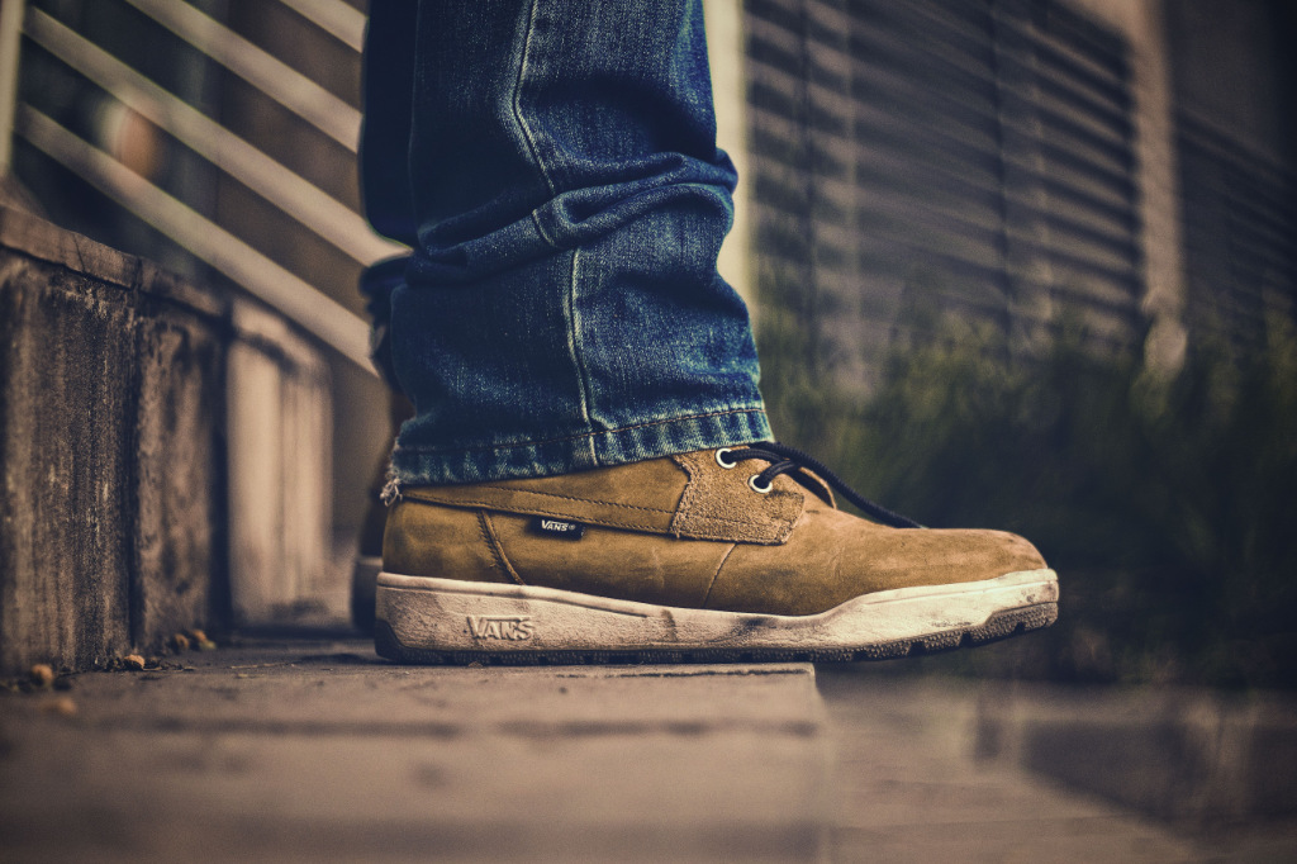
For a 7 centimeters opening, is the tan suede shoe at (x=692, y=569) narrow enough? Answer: no
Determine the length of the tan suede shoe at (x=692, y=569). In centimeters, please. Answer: around 29.6 centimeters
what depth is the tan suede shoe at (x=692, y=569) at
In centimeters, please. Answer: around 41.6 centimeters
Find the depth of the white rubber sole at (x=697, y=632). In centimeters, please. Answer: around 41.5 centimeters
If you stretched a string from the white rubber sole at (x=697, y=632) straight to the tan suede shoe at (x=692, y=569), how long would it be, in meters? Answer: around 0.028 meters
